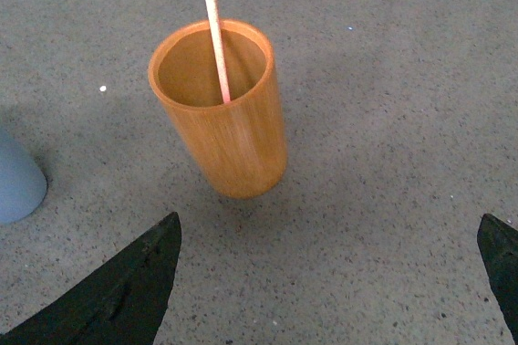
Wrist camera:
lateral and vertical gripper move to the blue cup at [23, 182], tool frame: 0.230 metres to the left / 0.108 metres down
